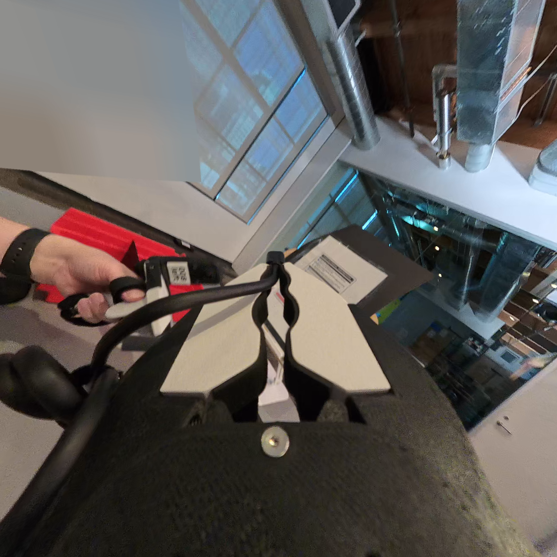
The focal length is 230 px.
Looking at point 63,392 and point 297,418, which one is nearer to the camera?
point 63,392

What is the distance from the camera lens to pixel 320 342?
7.9 cm

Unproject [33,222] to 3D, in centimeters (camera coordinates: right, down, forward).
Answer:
(-57.4, -13.1, 54.8)

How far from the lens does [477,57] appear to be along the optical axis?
1.55 metres

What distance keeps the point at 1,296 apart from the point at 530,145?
12.214 ft

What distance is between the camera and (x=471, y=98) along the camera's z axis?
1.80 metres

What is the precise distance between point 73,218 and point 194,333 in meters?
0.62

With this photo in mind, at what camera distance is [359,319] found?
3.47 inches

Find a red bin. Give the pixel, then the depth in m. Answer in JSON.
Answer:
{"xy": [99, 235], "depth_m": 0.560}

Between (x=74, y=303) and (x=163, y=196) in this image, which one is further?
(x=163, y=196)

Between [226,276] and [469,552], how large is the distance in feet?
12.04

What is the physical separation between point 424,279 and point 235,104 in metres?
3.13

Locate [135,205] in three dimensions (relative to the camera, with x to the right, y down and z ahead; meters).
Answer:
(-1.668, -0.850, 2.723)

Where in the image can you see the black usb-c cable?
(180, 304)

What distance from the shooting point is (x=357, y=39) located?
7.856 feet

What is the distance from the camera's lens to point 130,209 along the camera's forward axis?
271.8 cm

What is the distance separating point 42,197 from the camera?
1.98 m

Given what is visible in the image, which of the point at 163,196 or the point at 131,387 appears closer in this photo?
the point at 131,387

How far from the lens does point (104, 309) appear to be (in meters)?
0.28
